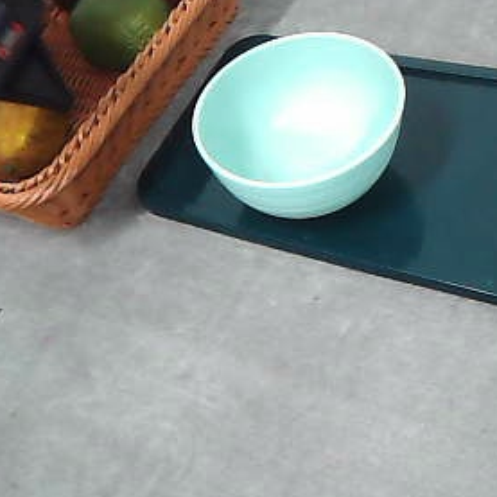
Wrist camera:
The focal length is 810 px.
Any idea how wide the bowl at (296, 121) is?
The real width of the bowl at (296, 121) is roughly 119 millimetres.
